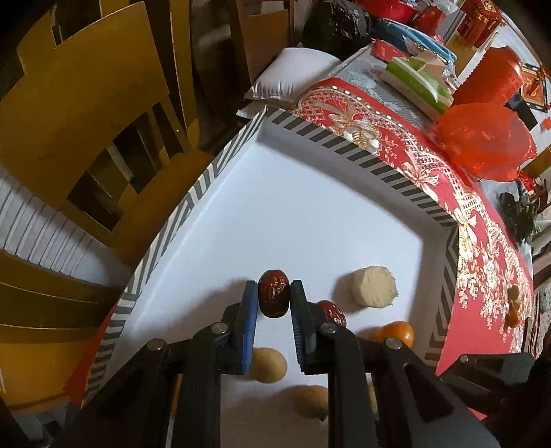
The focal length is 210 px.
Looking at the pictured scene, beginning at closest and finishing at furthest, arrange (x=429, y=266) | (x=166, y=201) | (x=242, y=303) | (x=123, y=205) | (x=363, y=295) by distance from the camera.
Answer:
(x=242, y=303) → (x=363, y=295) → (x=429, y=266) → (x=166, y=201) → (x=123, y=205)

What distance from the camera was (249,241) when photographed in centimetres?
15.4

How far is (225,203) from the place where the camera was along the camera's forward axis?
161 millimetres

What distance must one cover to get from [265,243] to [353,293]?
7.6cm

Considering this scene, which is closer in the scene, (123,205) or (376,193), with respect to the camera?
(376,193)

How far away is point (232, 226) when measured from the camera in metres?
0.16

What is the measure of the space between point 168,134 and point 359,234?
563mm

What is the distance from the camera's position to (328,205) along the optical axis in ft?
0.58

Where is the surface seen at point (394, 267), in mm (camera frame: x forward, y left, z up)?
(166, -109, -32)

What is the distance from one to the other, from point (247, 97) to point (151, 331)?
679mm

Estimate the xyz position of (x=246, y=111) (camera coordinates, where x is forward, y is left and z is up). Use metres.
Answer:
(0.608, 0.090, 0.395)

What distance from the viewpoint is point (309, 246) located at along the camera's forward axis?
0.16 metres

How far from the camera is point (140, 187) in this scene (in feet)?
2.03

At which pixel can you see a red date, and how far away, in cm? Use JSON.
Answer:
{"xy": [273, 293], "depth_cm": 11.6}

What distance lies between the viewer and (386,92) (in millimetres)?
305

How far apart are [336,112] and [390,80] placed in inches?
9.63

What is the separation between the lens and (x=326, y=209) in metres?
0.17

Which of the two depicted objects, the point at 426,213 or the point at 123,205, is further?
the point at 123,205

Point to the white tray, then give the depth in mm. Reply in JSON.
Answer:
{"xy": [310, 193], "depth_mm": 177}
